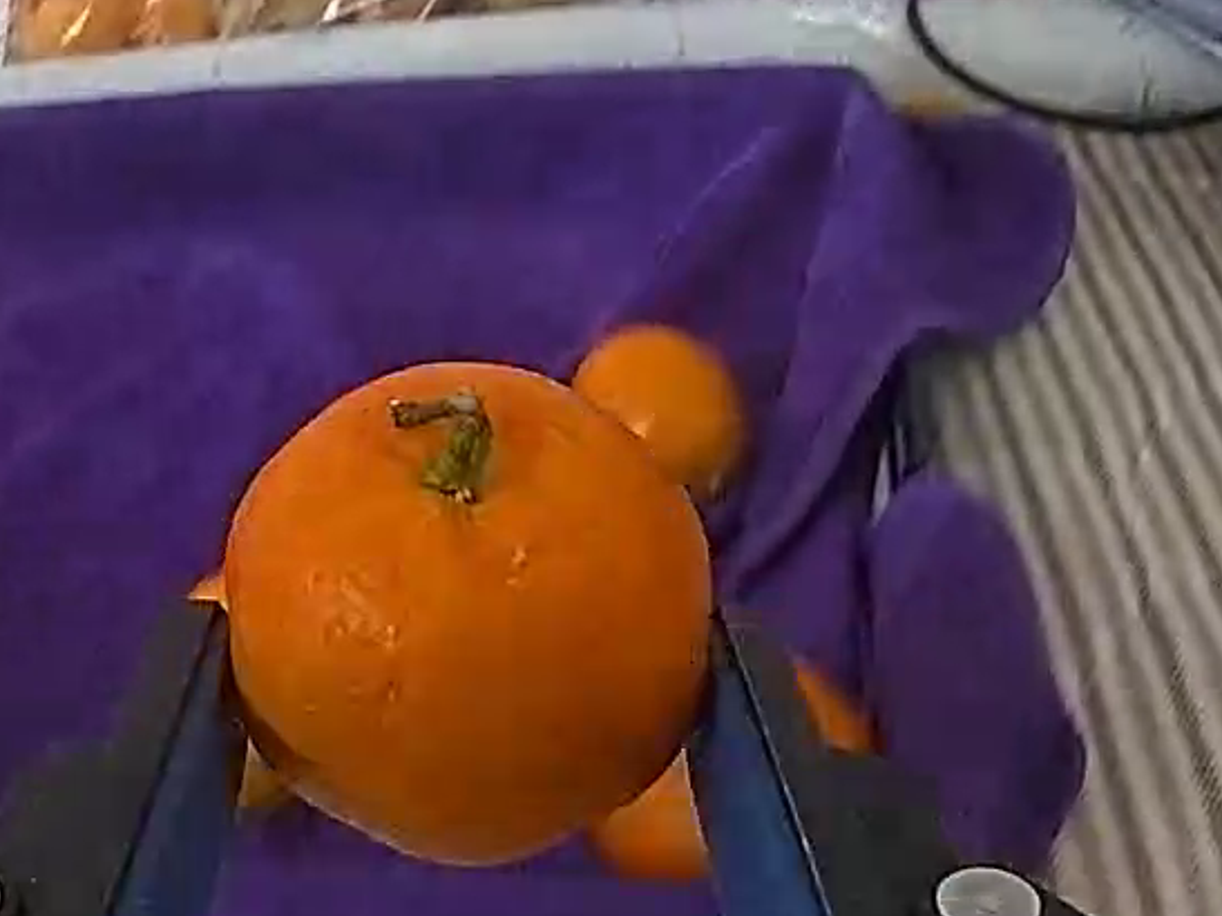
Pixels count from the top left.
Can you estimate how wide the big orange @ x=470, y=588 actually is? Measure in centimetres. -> Something like 3.9 cm.
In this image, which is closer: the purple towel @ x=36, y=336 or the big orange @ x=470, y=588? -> Going with the big orange.
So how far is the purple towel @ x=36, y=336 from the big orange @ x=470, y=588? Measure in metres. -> Around 0.248 m, point to point.
